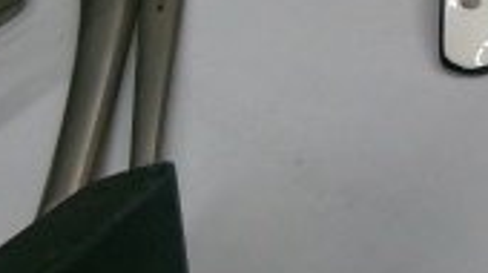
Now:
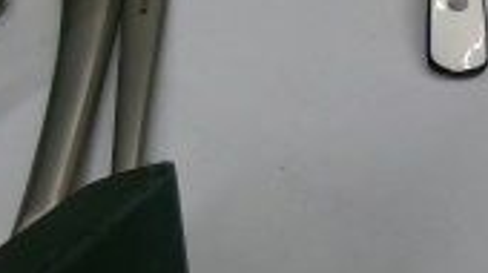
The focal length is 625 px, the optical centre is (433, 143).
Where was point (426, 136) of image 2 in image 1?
[438, 132]
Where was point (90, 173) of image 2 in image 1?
[109, 166]
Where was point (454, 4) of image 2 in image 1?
[467, 2]
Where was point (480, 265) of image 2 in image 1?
out of view
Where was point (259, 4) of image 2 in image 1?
[274, 1]
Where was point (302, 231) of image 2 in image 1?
[317, 224]
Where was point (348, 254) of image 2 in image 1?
[362, 247]
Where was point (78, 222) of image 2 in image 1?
on the gripper
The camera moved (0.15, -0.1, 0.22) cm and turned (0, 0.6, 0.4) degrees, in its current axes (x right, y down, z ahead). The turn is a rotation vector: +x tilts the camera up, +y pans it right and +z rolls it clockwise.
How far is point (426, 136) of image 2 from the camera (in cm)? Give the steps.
Same point in image 1: (438, 132)
Lens distortion: small
With the camera's turn undone = (438, 132) rotated by (0, -0.6, -0.4) degrees = (431, 132)
Disparity in x = 431 - 426 = 5 px, too small to triangulate
Depth ≈ 16.1 cm
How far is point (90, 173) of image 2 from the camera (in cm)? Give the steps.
Same point in image 1: (109, 166)
Lens distortion: small
With the camera's turn undone = (109, 166) rotated by (0, -0.6, -0.4) degrees = (101, 168)
Disparity in x = 101 - 90 = 11 px
Pixels from centre = 101 - 433 = -332 px
Depth = (focal length × move right - pixels from centre × move ahead) / disparity = (625 × 0.15 - (-332) × 0.22) / 11 = (93.75 - (-73.04)) / 11 = 166.79 / 11 = 15.2 cm
